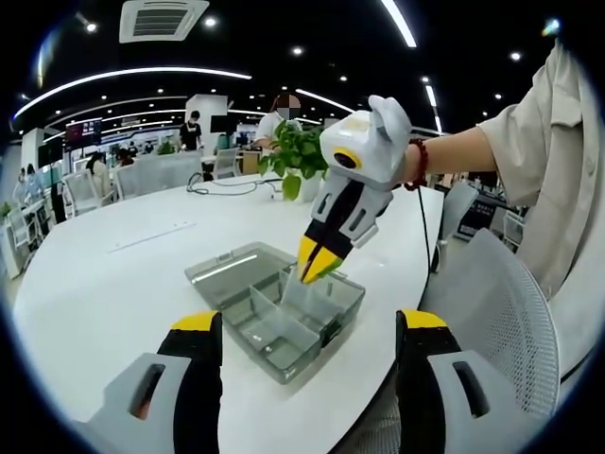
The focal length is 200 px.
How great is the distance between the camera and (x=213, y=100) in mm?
4379

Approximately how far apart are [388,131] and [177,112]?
675.9 centimetres

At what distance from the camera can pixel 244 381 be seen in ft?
0.514

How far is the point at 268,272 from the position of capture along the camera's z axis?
0.302 m

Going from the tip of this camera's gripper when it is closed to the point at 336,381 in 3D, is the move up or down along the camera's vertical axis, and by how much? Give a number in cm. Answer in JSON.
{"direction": "down", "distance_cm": 11.0}

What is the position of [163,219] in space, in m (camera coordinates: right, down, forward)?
(-0.466, -0.020, 0.522)

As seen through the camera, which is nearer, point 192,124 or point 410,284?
point 410,284

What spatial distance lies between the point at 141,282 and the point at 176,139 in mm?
6085

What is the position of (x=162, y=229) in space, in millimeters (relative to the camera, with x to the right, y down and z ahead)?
(-416, 9, 461)

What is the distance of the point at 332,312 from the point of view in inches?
8.95

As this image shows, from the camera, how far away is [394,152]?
0.156m

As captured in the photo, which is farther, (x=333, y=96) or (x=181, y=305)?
(x=333, y=96)

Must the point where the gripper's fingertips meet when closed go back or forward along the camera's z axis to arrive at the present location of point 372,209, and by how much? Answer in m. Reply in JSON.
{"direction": "forward", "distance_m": 0.075}

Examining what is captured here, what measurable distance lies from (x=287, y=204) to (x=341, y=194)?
528mm

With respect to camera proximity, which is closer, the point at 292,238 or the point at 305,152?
the point at 292,238

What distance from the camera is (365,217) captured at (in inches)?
7.61

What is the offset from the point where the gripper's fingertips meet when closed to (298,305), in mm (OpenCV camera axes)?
(-17, 58, 161)

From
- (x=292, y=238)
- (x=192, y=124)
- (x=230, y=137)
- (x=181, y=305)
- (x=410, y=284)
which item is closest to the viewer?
(x=181, y=305)

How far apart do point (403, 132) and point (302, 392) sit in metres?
0.263

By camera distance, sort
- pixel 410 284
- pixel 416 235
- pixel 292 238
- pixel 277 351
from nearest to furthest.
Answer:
1. pixel 277 351
2. pixel 410 284
3. pixel 292 238
4. pixel 416 235

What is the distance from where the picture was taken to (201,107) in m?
4.246

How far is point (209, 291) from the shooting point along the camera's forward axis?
245mm

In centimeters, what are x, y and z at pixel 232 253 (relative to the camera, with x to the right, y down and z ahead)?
(-13.7, 5.0, 34.2)

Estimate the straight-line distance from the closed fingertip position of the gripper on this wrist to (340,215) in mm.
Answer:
124

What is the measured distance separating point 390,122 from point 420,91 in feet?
17.654

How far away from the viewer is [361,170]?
172 mm

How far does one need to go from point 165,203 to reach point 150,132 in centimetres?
577.1
